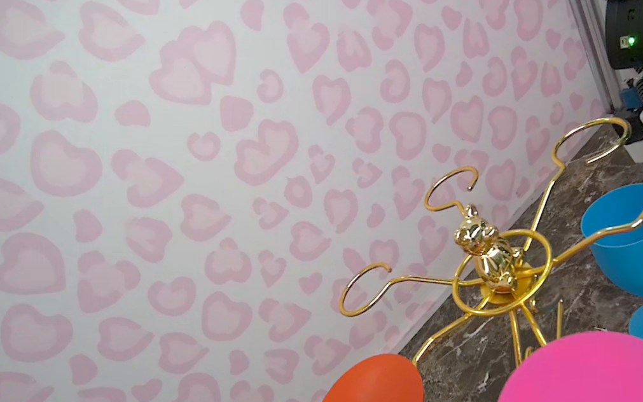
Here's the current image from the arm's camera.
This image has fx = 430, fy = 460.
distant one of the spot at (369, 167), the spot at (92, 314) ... the spot at (369, 167)
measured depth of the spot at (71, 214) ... 57.0 centimeters
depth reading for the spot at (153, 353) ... 61.0 centimeters
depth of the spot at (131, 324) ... 59.9 centimeters
